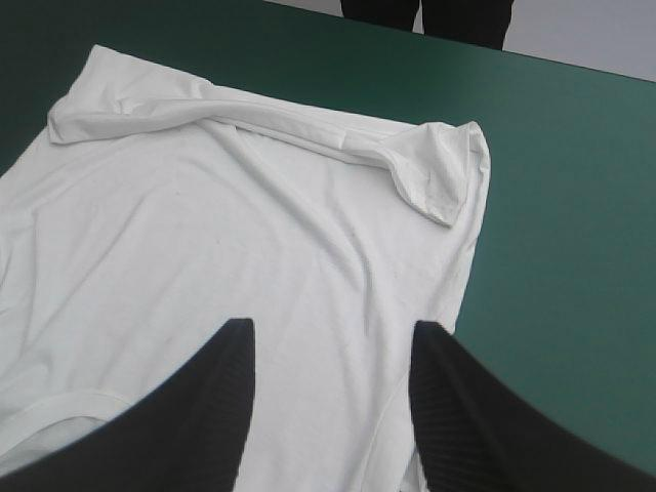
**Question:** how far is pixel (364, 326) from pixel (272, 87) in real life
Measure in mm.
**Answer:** Approx. 338 mm

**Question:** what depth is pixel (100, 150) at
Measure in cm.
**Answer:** Approx. 59.9 cm

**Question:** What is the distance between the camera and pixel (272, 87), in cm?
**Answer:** Approx. 64.4 cm

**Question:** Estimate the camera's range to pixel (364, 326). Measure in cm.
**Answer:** Approx. 46.4 cm

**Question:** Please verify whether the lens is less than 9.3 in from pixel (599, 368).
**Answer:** No

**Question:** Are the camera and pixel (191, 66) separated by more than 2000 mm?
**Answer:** No

